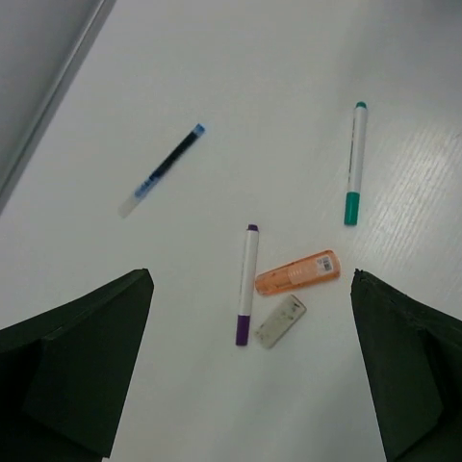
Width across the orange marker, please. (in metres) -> 0.025
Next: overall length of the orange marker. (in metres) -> 0.086
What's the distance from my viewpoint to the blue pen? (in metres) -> 0.444
